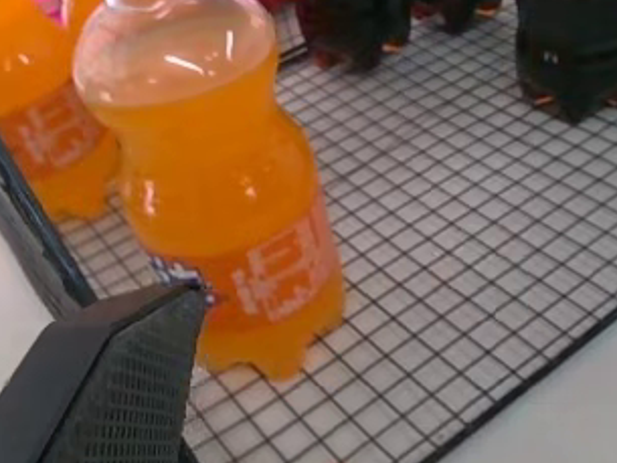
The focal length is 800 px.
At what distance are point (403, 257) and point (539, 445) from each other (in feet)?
0.339

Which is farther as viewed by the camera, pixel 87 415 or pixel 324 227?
pixel 324 227

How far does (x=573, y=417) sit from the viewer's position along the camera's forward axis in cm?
24.3

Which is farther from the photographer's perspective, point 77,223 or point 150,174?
point 77,223

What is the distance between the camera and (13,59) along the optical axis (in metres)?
0.331

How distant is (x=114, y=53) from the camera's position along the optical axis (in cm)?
21.6

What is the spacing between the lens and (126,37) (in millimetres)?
215

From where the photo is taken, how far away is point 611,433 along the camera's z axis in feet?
0.771

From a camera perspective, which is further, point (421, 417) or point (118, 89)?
point (421, 417)

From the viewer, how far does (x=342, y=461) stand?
0.252 m

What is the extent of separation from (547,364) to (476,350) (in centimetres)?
2.5

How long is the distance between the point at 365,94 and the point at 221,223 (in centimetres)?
20.0

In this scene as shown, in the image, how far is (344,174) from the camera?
0.370 meters

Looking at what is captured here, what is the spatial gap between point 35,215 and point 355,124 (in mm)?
251

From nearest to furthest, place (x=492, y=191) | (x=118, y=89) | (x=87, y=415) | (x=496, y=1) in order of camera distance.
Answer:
(x=87, y=415), (x=118, y=89), (x=492, y=191), (x=496, y=1)

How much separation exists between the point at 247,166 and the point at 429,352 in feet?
0.317

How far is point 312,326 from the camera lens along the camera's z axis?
27.4 cm

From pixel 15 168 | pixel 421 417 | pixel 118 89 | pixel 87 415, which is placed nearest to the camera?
pixel 87 415

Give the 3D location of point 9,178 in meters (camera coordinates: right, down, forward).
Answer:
(-0.061, -0.011, 0.169)

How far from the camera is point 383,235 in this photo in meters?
0.331

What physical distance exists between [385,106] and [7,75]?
176 mm

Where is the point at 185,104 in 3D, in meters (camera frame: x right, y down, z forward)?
(-0.032, -0.034, 0.216)

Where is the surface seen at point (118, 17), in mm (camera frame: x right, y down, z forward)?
(-50, -57, 216)
